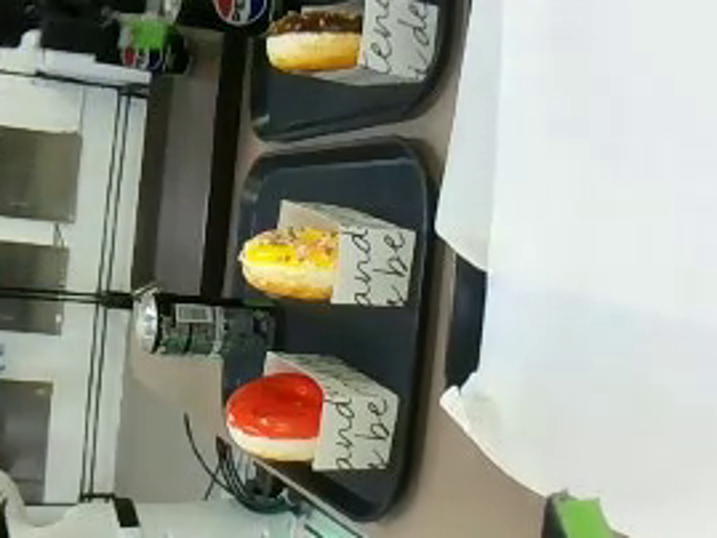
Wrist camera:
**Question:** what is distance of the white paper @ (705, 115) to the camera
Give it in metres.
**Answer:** It's 0.40 metres away.

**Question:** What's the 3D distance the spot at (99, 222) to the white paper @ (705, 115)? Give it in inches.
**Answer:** That's roughly 118 inches.

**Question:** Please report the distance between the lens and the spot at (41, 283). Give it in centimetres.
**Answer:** 315 centimetres from the camera.

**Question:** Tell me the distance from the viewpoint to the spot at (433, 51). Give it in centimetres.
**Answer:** I'd estimate 62 centimetres.

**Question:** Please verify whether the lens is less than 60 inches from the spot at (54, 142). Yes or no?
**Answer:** No

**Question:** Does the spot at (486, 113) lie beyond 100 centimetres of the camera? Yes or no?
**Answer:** No

